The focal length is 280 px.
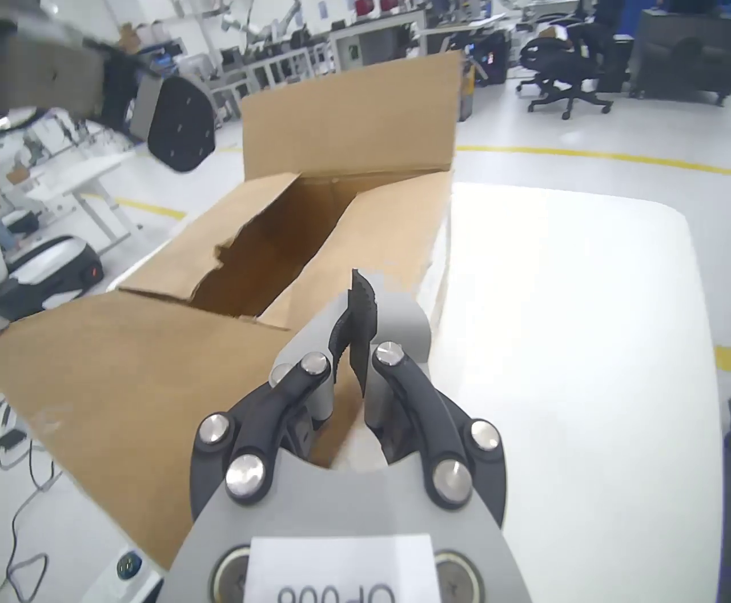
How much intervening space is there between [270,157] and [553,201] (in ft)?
1.555

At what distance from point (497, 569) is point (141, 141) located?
255 millimetres

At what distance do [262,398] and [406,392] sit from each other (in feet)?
0.129

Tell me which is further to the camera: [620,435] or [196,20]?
[196,20]

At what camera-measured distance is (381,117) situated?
0.966 feet

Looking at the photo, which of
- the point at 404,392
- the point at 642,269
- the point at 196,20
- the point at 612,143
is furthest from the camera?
the point at 196,20

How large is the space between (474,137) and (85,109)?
2544 mm

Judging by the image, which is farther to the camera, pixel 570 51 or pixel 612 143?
pixel 570 51

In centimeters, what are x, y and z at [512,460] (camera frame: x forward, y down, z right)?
(23.6, 15.0, 14.2)

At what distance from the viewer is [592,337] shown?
292 mm

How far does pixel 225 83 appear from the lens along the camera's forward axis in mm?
4311

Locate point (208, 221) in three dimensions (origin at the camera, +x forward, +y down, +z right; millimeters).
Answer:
(333, -88, -179)

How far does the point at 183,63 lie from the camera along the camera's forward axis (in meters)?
4.147

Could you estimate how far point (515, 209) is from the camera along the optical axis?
0.469 metres

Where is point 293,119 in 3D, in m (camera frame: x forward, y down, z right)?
(0.340, -0.220, -0.078)

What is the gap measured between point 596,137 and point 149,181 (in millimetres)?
4745

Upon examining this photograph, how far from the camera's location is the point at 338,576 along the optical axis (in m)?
0.044

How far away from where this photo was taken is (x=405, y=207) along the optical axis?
0.269 m

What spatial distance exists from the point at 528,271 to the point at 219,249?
398 millimetres

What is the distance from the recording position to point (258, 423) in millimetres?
67

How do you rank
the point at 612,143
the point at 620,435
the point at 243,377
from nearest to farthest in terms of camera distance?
the point at 243,377
the point at 620,435
the point at 612,143

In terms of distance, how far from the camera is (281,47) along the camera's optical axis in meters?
4.078

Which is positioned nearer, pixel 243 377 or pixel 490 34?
pixel 243 377
